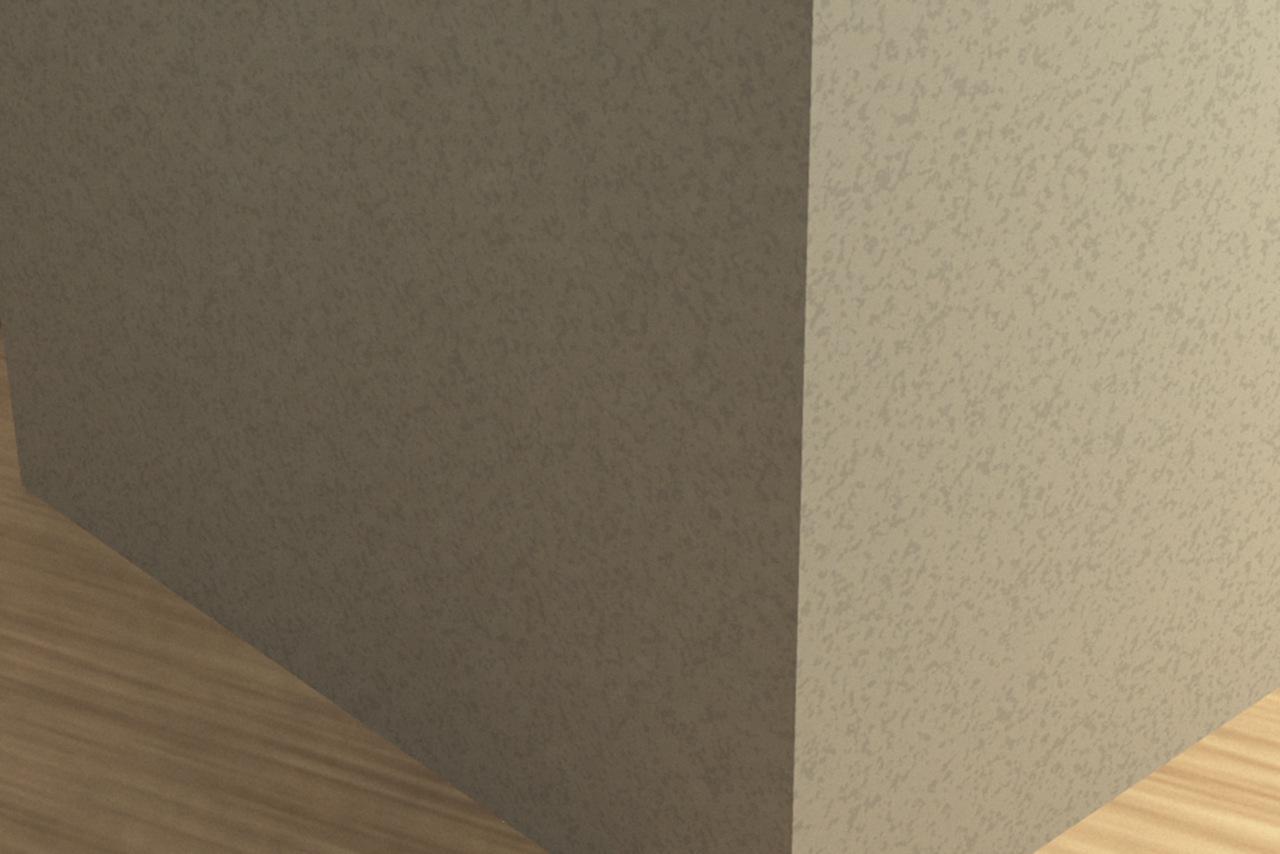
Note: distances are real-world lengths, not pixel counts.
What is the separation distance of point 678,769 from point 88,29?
203 millimetres

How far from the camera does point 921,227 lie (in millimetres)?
554

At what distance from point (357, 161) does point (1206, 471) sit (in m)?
0.182

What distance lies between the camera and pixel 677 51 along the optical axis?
540mm

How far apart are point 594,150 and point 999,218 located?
0.072 meters

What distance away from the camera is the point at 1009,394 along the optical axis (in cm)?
59.3

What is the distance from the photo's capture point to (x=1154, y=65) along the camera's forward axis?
58.4cm

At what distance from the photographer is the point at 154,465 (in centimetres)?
73.0

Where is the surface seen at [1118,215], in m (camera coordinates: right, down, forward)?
(0.088, -0.039, 0.595)

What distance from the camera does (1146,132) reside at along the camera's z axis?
0.591 metres

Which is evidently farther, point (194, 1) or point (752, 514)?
point (194, 1)

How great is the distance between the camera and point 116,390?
2.396 ft

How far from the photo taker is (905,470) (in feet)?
1.900

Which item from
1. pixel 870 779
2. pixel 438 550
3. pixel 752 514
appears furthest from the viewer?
pixel 438 550

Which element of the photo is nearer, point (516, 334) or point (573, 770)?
point (516, 334)

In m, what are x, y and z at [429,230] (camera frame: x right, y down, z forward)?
(-0.040, -0.037, 0.614)

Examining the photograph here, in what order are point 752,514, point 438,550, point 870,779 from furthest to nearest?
1. point 438,550
2. point 870,779
3. point 752,514

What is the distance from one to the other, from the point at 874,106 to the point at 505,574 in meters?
0.150

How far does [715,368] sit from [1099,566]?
0.114m

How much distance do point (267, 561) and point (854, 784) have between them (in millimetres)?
162

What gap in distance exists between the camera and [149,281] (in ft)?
2.299

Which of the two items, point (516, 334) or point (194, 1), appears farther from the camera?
point (194, 1)

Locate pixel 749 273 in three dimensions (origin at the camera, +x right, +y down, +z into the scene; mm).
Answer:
(19, -26, 547)
